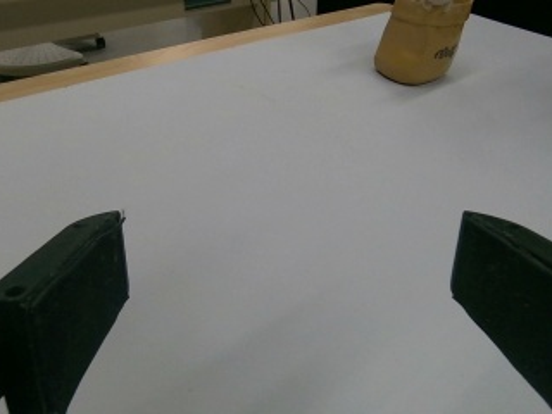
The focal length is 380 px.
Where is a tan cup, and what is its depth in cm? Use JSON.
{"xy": [421, 37], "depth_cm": 36.2}
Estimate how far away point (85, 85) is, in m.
0.386
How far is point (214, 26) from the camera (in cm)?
197.9
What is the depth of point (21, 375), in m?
0.061
